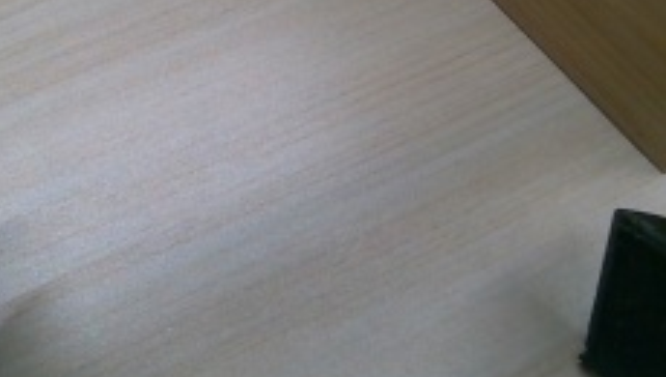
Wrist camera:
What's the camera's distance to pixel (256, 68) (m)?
About 0.120 m.

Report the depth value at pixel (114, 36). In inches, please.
The camera is 4.7 in from pixel (114, 36).

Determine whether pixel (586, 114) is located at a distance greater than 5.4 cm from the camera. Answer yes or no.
yes

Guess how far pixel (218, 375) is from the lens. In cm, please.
Somewhere near 9.2 cm.

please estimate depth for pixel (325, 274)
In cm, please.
About 10.2 cm.

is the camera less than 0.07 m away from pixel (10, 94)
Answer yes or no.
no

